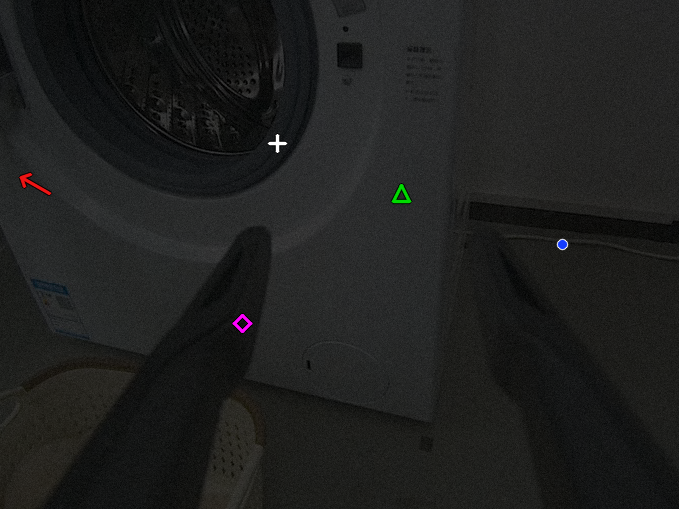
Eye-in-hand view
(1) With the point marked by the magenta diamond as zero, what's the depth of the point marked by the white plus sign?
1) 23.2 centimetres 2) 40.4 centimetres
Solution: 2) 40.4 centimetres
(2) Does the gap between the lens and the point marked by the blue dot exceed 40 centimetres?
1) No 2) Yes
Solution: 2) Yes
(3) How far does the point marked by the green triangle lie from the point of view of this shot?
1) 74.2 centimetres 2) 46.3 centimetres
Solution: 2) 46.3 centimetres
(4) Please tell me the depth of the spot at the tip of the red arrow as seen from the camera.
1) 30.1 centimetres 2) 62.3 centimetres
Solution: 2) 62.3 centimetres
